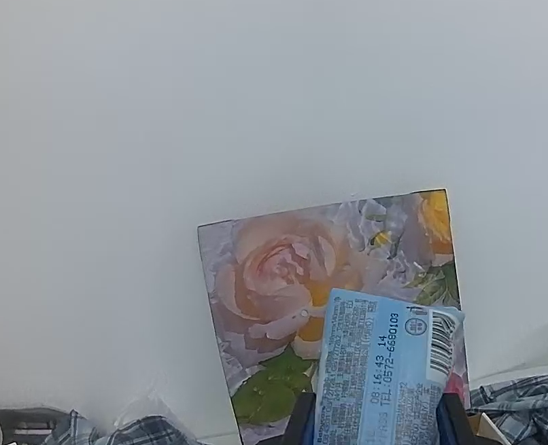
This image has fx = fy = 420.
Operator: How far is the spot at [400, 130] from me, looking through this camera? (in centimetres) Number only.
Robot: 49.1
Operator: Does the spot at [337, 441] lie farther from the camera than the spot at [175, 418]? Reply YES or NO.
Robot: NO
Operator: Say how far the spot at [285, 24] is from the spot at [365, 132]. (in centimetres) Number only.
Robot: 17.0
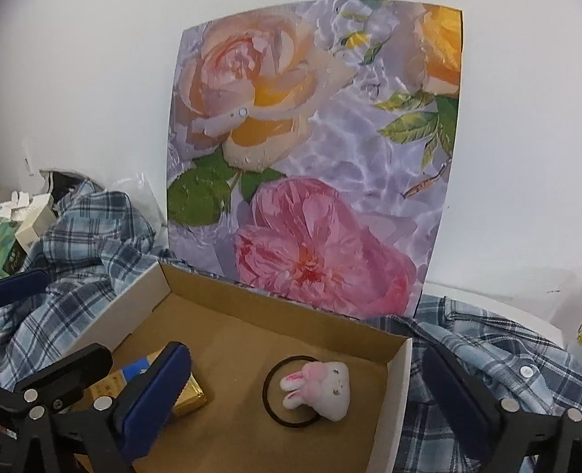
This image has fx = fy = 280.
Operator: How far is the spot at [216, 191] from me, looking through this camera? (in centimetres) Number only.
Robot: 28.2
Operator: Does the spot at [209, 270] lie farther from the camera than the spot at [373, 153]? Reply YES or NO.
Robot: YES
Operator: Say how far the spot at [405, 189] is from the spot at [373, 153]. (in centimetres) Number only.
Robot: 3.8
